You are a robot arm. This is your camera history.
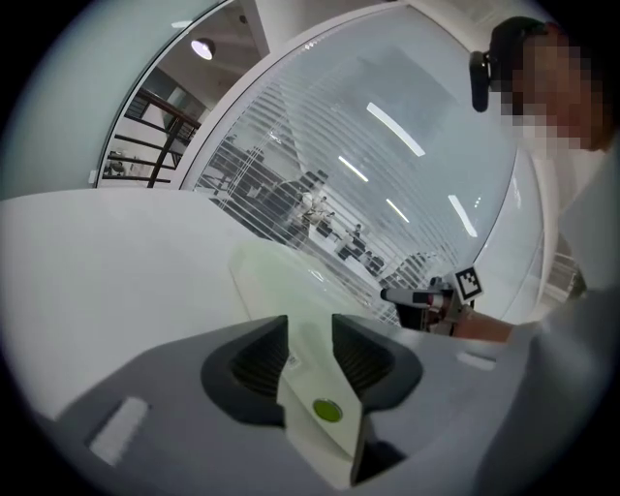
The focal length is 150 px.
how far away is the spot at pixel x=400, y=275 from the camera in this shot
48.5 cm
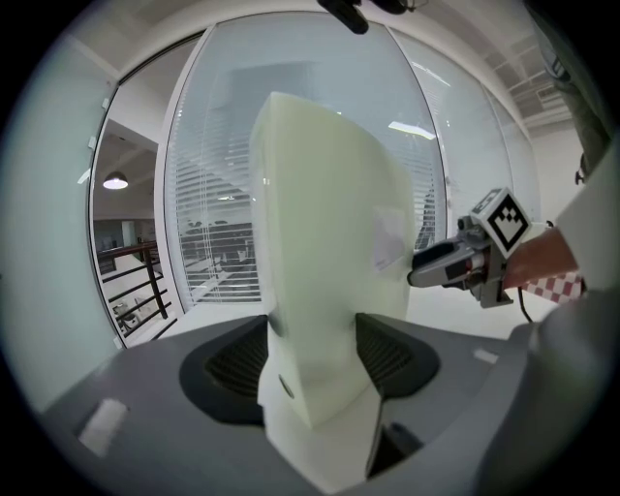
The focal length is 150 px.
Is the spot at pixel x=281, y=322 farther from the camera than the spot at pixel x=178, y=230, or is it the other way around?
The spot at pixel x=178, y=230
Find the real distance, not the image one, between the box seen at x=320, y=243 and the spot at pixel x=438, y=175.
71.3 cm
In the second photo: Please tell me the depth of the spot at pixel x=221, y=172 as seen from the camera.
40.6 cm
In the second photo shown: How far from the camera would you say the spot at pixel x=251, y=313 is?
41.2 cm
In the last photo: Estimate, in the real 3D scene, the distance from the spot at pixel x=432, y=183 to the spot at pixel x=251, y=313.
82.4 cm
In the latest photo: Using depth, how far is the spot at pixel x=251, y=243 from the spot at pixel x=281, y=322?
43.0 cm
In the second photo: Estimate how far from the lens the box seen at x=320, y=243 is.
7.7 cm
